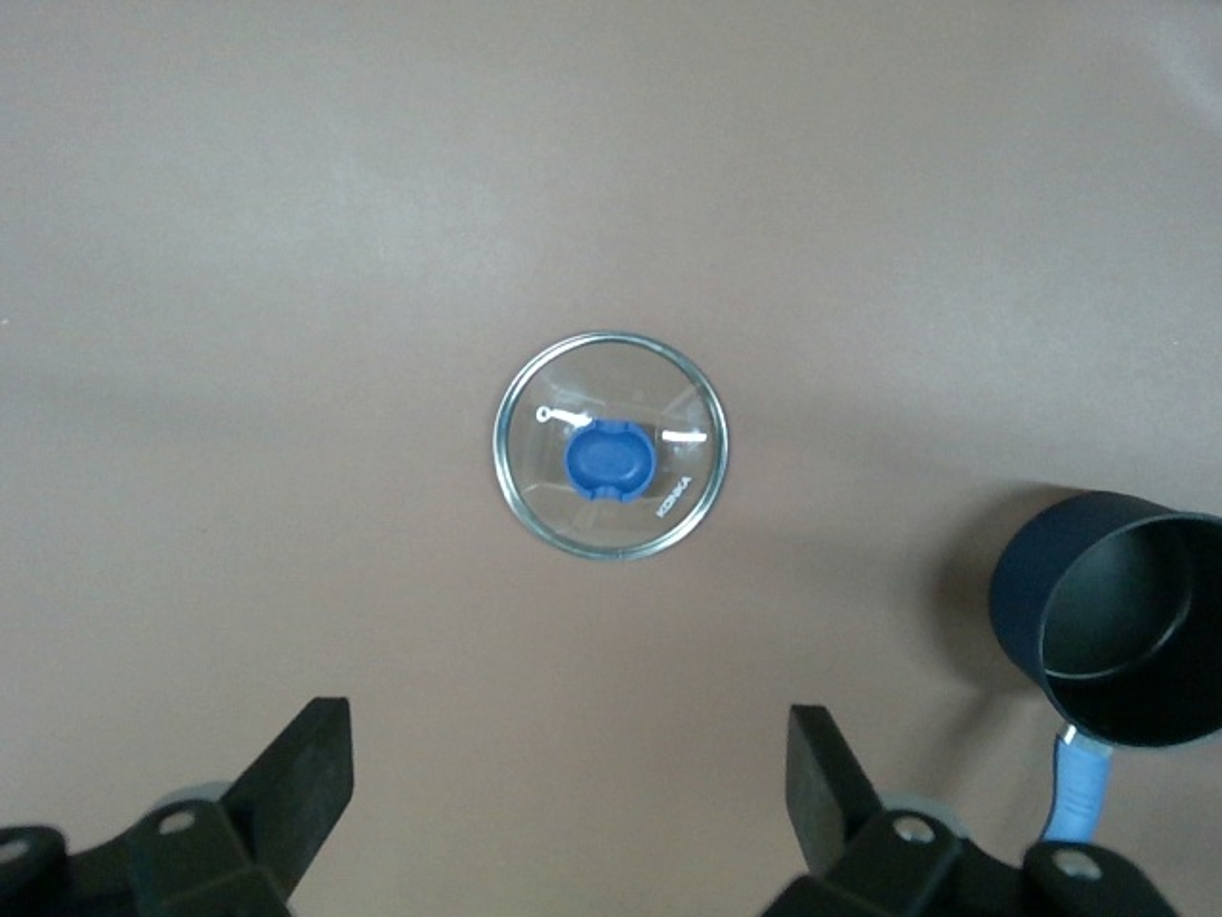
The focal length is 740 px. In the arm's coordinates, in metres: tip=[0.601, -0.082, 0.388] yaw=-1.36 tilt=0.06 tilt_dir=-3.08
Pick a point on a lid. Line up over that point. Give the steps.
Lid: pixel (613, 447)
Where the gripper would land: (606, 483)
Error right in the picture ≈ 0.006 m
Error up in the picture ≈ 0.023 m
Picture right, in the arm's axes = (cos(yaw), sin(yaw)) = (cos(-1.36), sin(-1.36)) = (0.209, -0.978)
Picture up, in the arm's axes = (-sin(yaw), cos(yaw)) = (0.978, 0.209)
Move = error right * picture right + error up * picture up = 0.006 * (0.209, -0.978) + 0.023 * (0.978, 0.209) = (0.024, -0.001) m
New position = tip + move = (0.601, -0.082) + (0.024, -0.001) = (0.625, -0.083) m
Distance to move = sqrt(0.024^2 + (-0.001)^2) = 0.024 m
Lined up before the move (within 0.02 m)? 0.024 >= 0.02, so no
